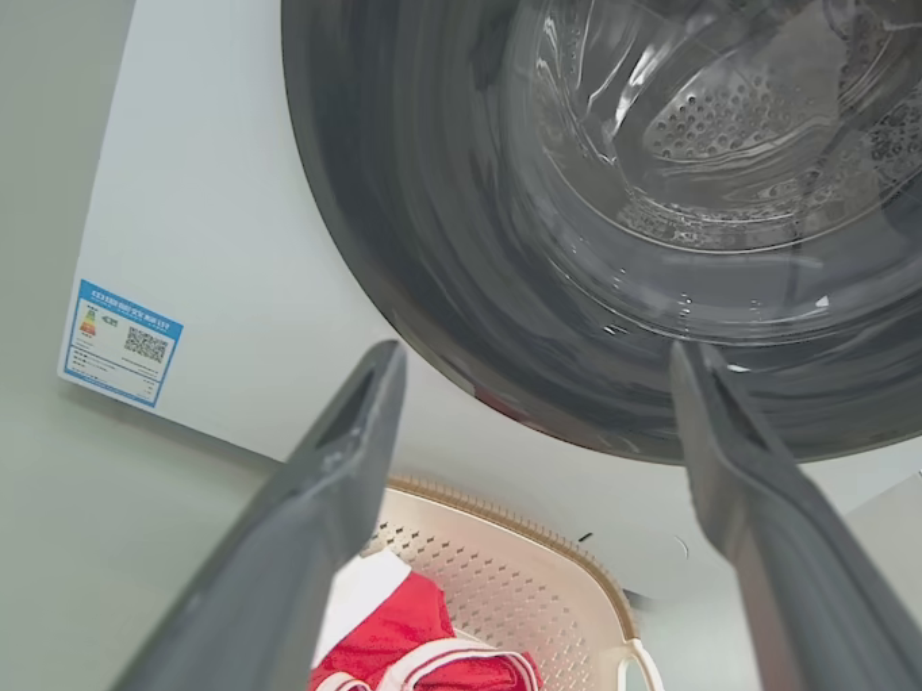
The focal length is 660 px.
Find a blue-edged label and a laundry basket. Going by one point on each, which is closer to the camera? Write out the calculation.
Blue-edged label: at (120, 349), depth ≈ 47.3 cm
Laundry basket: at (536, 599), depth ≈ 52.1 cm
Depths: 47.3 < 52.1
Answer: blue-edged label
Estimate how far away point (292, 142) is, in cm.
36.2
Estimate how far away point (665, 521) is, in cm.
56.3
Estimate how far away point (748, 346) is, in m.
0.446
